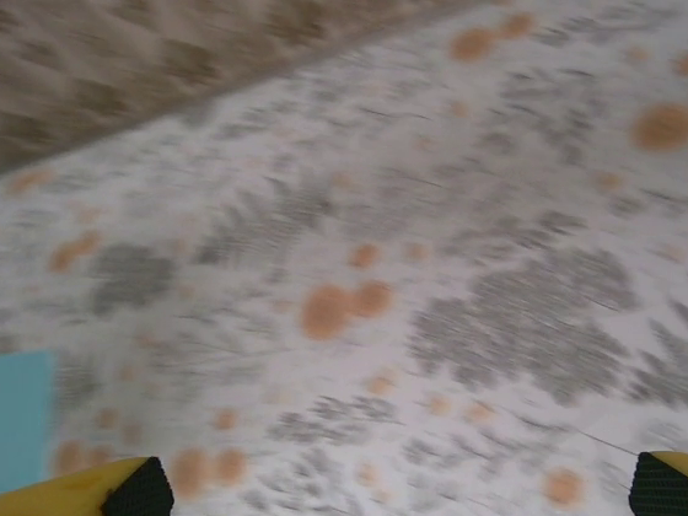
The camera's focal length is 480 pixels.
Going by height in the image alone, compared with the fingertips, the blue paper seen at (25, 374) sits higher.
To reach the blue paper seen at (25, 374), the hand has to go left.
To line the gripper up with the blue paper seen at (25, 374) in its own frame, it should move 208mm to the left and 82mm down.
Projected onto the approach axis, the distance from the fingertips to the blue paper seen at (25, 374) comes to 155mm.
